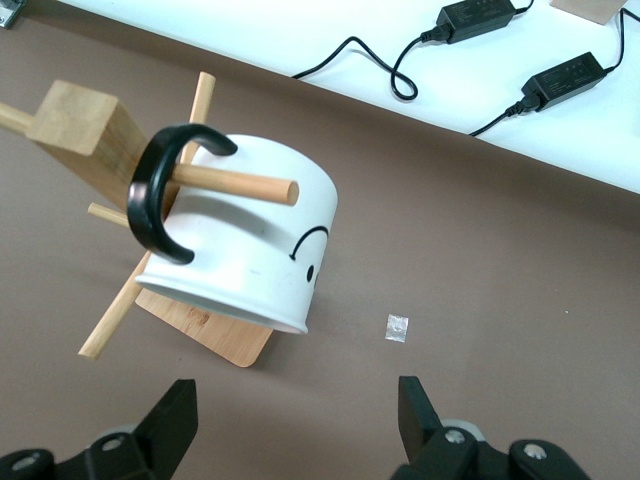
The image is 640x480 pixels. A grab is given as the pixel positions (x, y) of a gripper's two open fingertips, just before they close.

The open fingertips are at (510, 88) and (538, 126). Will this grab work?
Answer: No

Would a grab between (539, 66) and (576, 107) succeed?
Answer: Yes

